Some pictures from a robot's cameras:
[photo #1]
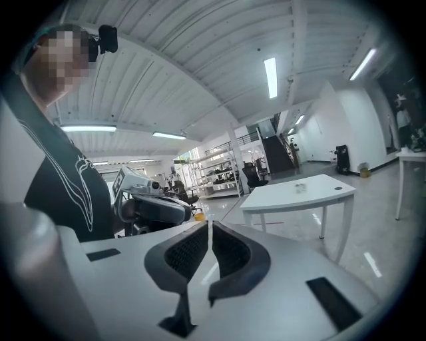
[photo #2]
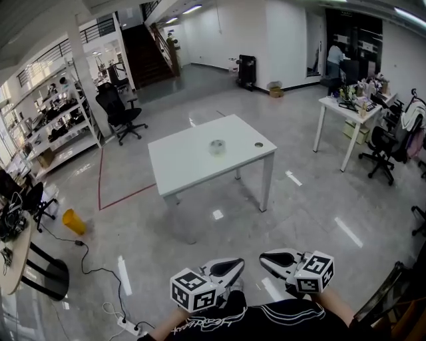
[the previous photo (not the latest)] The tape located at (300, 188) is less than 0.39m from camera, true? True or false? False.
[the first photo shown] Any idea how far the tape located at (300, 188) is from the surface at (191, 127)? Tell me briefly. Roughly 3.49m in a straight line.
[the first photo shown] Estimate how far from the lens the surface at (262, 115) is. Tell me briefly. 3.09m, roughly.
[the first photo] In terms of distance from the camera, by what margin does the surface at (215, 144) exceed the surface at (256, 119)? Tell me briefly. 1.64m.
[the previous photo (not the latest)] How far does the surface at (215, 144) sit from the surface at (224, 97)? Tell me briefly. 2.84m
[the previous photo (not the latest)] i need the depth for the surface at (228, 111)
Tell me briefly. It's 2.61m away.
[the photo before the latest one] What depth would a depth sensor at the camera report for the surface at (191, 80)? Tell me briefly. Its depth is about 1.32m.
